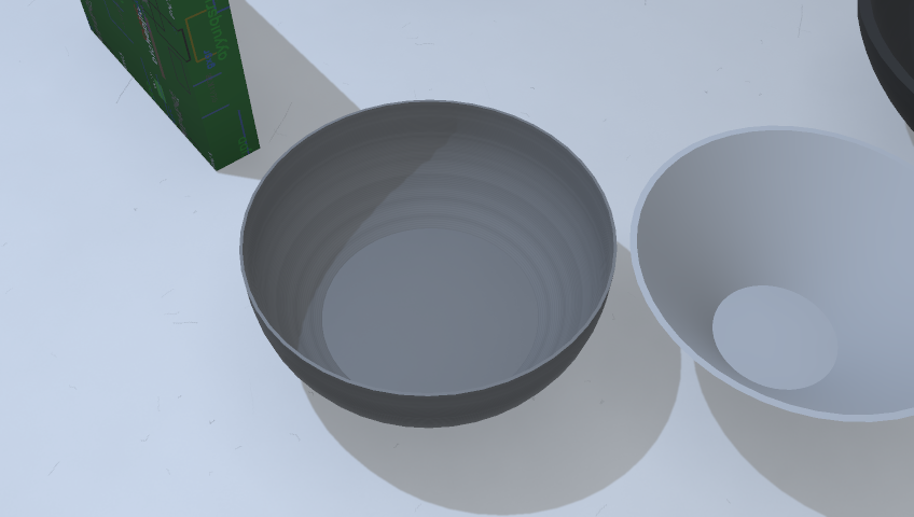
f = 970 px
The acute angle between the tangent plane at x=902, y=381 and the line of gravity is 37°.
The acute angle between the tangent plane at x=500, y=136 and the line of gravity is 4°.
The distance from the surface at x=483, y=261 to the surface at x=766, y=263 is 10.6 cm.
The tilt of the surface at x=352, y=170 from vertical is 19°.
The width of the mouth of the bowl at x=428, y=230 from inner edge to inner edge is 12.1 cm.
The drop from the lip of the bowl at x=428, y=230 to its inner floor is 4.8 cm.
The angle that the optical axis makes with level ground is 53°.
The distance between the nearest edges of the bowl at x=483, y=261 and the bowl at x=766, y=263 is 0.4 cm.
